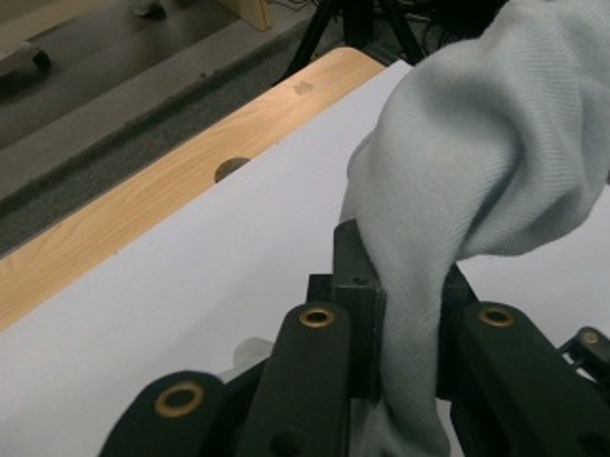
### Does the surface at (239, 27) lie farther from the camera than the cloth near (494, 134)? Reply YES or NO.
YES

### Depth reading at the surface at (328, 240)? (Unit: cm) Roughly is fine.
39 centimetres

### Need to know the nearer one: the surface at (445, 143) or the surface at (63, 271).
The surface at (445, 143)

